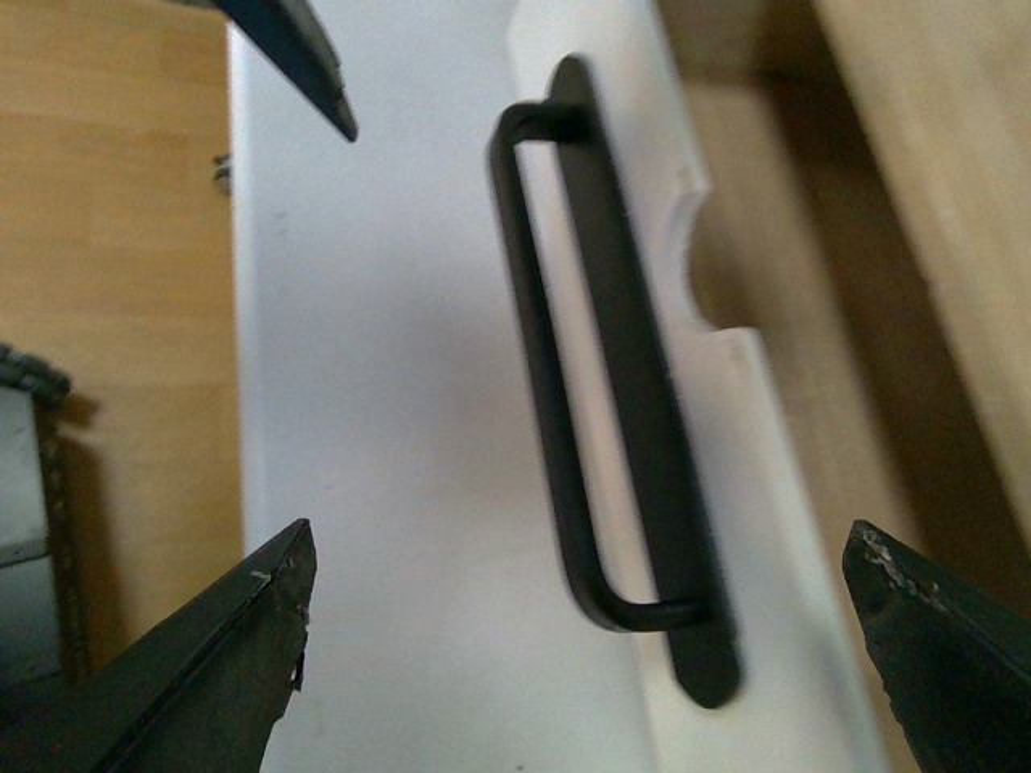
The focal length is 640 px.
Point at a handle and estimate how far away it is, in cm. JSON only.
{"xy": [670, 506], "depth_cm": 17.3}
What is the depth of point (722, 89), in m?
0.307
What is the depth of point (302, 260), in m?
0.339
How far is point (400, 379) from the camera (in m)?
0.335
